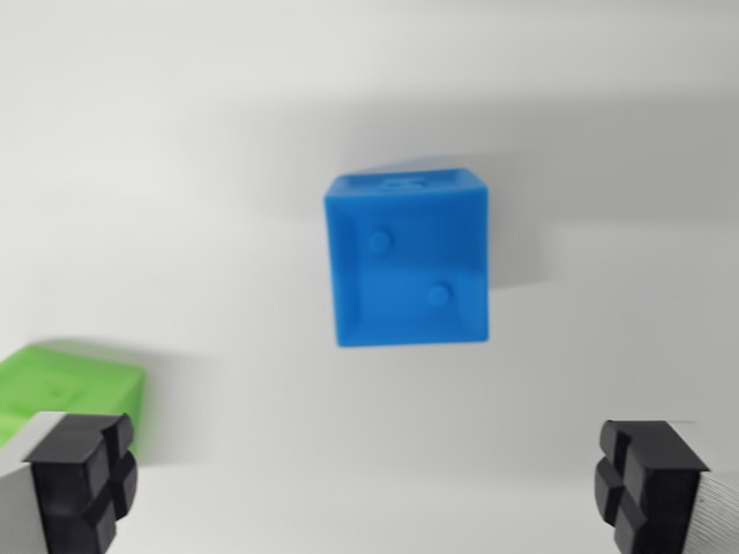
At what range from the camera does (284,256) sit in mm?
248

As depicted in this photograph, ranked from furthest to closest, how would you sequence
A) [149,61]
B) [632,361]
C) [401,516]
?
[401,516] > [632,361] > [149,61]

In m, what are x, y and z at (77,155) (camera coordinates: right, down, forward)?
(-0.121, -0.050, 0.237)

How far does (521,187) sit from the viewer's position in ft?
0.792

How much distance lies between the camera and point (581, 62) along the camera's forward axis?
0.229 metres

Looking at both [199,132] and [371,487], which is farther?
[371,487]

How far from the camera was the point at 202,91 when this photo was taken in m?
0.231

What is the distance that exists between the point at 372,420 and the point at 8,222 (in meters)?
0.176

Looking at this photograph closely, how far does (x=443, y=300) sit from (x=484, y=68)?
9.5cm

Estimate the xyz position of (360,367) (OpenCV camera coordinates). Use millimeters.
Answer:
(-8, 40, 261)

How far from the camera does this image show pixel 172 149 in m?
0.237

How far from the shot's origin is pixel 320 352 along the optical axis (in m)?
0.259

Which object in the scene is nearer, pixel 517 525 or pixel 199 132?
pixel 199 132

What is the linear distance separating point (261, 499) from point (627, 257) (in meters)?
0.200

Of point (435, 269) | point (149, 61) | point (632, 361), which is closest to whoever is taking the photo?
point (435, 269)

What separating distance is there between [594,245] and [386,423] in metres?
0.121

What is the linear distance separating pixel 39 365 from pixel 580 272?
23.5cm

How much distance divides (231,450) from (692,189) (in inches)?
9.09

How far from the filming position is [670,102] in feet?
0.764

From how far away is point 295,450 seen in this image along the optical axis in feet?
0.894

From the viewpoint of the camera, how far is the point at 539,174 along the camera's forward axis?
240 millimetres

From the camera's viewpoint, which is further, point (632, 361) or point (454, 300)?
point (632, 361)

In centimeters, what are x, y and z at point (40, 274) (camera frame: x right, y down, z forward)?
(-14.3, -0.2, 25.0)
